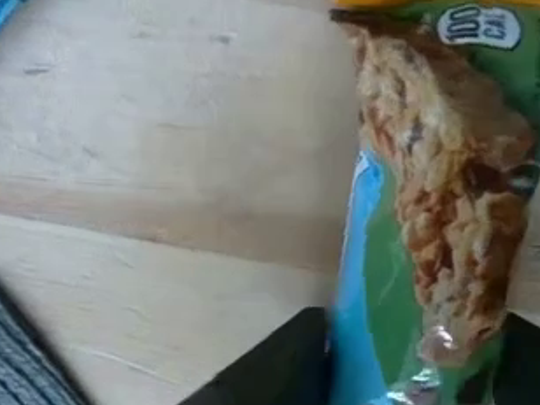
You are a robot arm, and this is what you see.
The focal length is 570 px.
Question: The spot at [188, 125] or the spot at [390, 21], farther from camera? Answer in a sentence.
Answer: The spot at [188, 125] is farther.

Question: Based on this photo, what's the distance between the spot at [188, 125] and the spot at [390, 21]? Tell me briefly.
Answer: About 1.6 inches, straight-line.

Question: Taking the spot at [384, 381] as the reference, how far behind it is the spot at [67, 197] in depth? Tell me briefly.
Answer: Just about 1.2 inches.

Question: Who is nearer to the camera, the spot at [258, 16] or the spot at [14, 348]? Answer in a sentence.
Answer: The spot at [258, 16] is nearer the lens.

Question: What's the depth to the spot at [249, 186]? Tell me briefly.
Answer: Approximately 4.1 inches.

